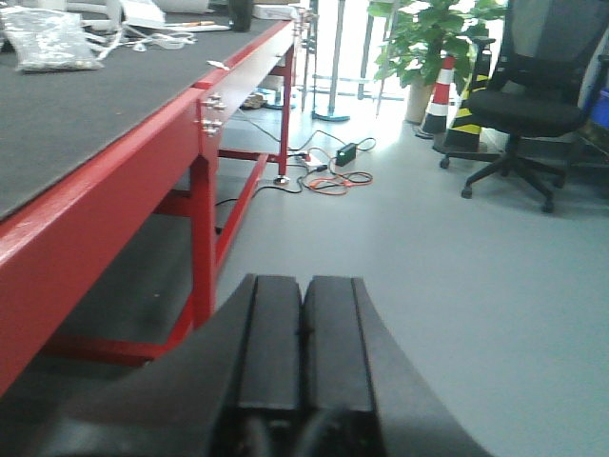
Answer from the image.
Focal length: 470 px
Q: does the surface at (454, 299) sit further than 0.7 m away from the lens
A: Yes.
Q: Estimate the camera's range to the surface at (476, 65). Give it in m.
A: 2.416 m.
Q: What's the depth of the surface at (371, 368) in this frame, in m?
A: 0.084 m.
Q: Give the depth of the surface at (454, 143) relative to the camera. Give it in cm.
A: 285.3 cm.
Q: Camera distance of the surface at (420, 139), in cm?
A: 306.1 cm.
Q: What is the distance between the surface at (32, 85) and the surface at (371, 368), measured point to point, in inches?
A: 31.2 in.
